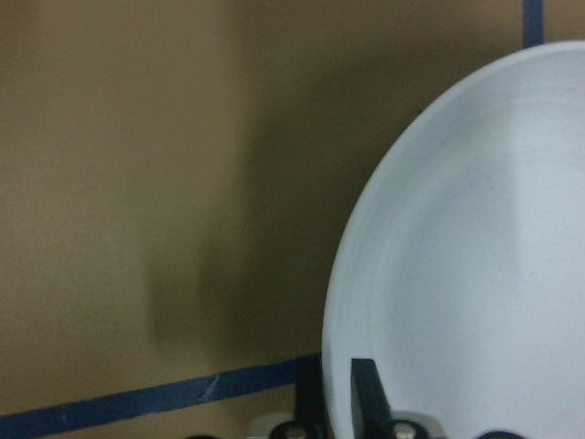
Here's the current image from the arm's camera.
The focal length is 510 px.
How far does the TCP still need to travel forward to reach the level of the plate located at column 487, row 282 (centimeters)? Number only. 3.4
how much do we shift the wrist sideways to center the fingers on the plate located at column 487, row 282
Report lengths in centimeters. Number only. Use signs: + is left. -5.9
